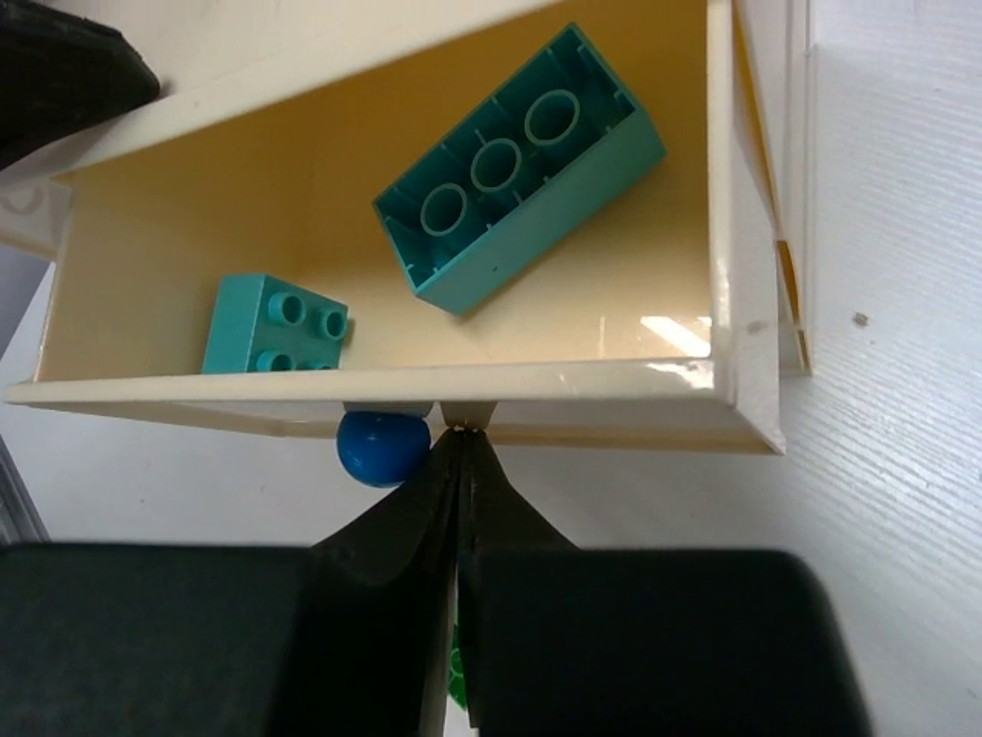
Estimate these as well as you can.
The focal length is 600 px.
Input: How far is the blue knob laterally from where the fingertips are, in mm?
Output: left 18 millimeters
Input: Quick check: fingertips to the small teal brick located at (x=270, y=326), along the approach axis, how far, in mm?
Output: 42 millimeters
Input: Forward distance along the tool axis, fingertips to the drawer located at (x=226, y=208), in mm?
Output: 87 millimeters
